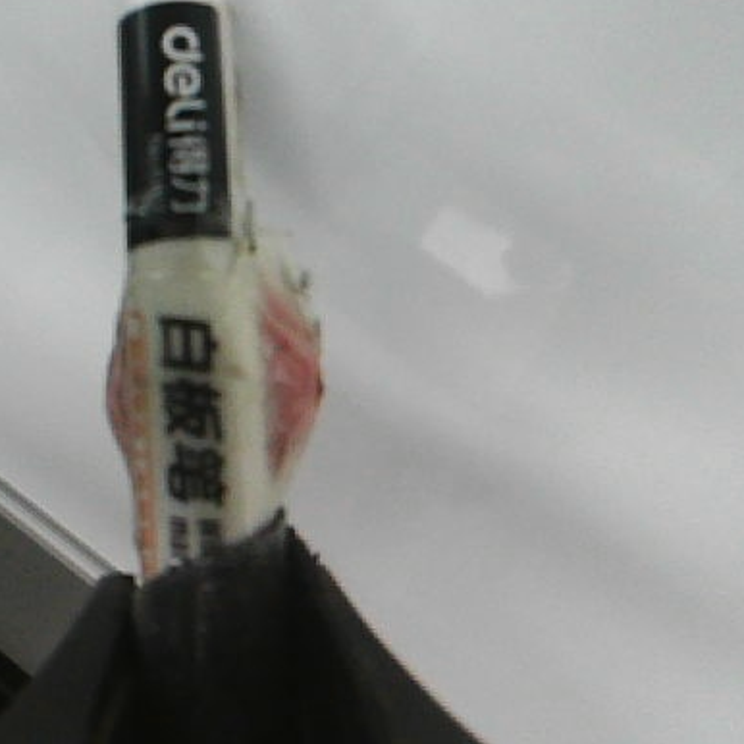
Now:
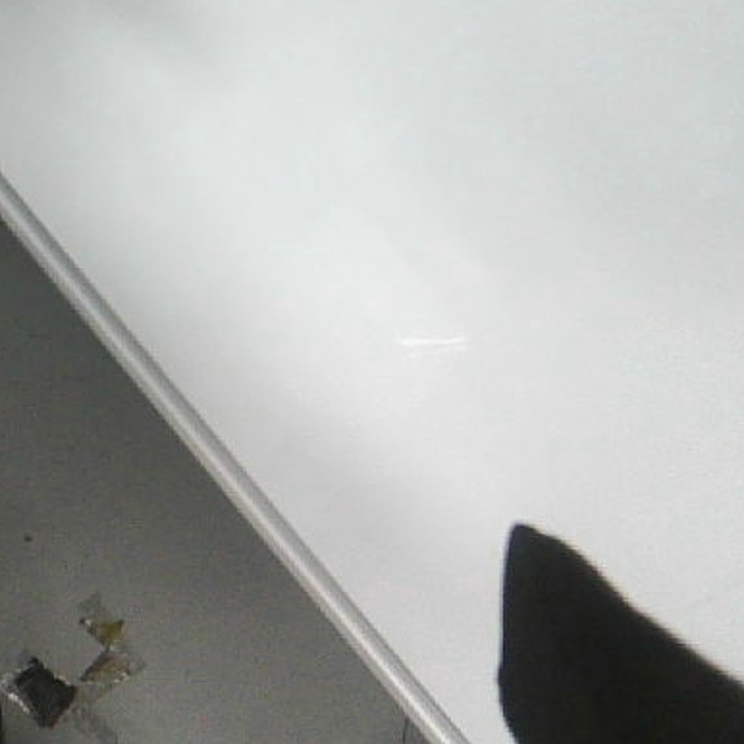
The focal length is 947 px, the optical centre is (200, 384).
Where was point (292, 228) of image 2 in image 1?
hidden
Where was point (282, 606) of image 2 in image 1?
hidden
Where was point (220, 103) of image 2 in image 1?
[78, 248]
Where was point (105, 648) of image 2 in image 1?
hidden
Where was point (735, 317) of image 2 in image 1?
out of view
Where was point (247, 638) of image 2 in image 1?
hidden
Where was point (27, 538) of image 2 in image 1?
hidden
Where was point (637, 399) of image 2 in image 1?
out of view
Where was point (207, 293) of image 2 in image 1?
hidden
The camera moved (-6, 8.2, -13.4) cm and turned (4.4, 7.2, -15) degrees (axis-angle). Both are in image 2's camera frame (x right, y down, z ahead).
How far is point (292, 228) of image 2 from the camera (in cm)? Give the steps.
Match in image 1: hidden, so can't triangulate
Depth ≈ 36.9 cm
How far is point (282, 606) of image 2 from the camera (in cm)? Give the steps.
Match in image 1: hidden, so can't triangulate
Depth ≈ 109.8 cm
